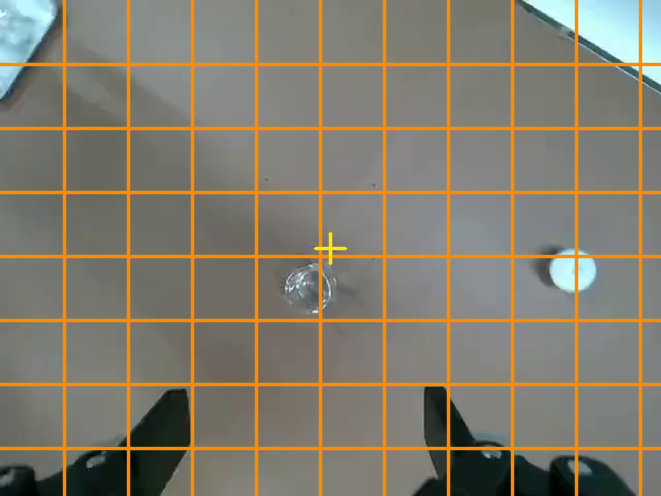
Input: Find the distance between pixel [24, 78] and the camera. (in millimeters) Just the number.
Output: 652
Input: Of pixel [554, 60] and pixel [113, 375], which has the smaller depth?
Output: pixel [554, 60]
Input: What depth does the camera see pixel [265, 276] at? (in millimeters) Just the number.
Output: 587
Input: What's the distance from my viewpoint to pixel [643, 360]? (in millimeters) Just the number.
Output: 499
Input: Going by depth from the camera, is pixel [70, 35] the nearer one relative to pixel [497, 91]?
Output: No
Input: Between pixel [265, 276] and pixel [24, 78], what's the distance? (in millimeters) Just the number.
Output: 523
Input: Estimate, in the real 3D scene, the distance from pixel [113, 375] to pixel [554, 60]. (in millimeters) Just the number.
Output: 785
